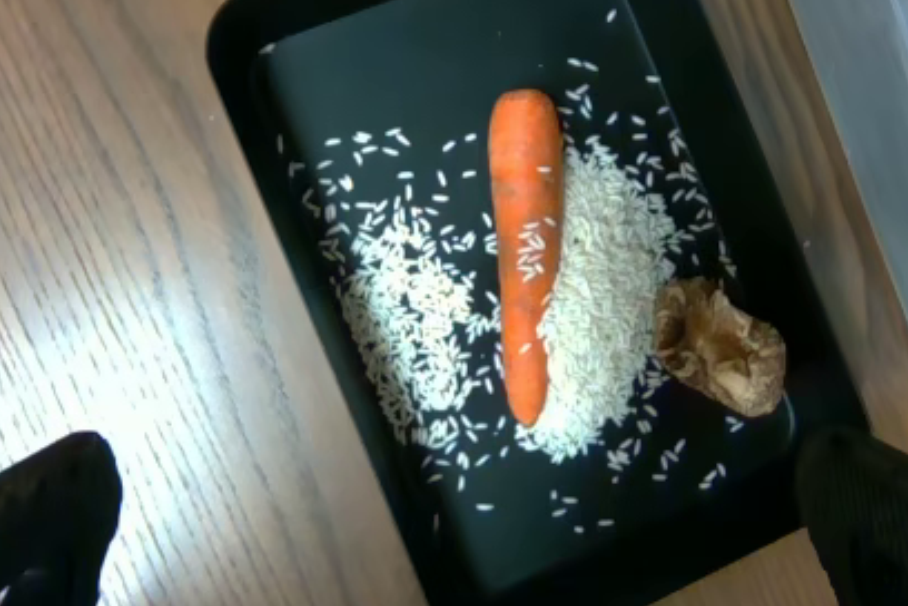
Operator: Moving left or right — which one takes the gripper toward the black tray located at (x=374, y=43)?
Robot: left
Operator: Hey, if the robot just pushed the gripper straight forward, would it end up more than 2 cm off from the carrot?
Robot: yep
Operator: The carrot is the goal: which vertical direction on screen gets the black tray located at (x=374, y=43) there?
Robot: down
